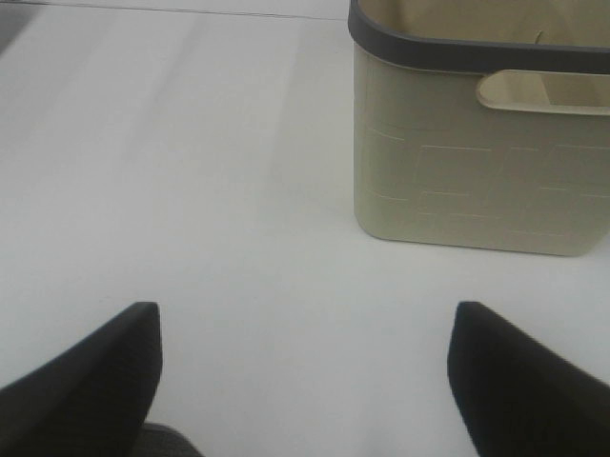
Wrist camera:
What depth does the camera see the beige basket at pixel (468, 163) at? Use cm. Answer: 33.9
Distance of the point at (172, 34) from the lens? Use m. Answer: 0.655
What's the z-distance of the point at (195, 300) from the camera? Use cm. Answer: 41.0
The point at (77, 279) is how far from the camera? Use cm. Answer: 42.4
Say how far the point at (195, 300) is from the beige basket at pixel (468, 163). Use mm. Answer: 247
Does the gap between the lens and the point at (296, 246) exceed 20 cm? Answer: yep
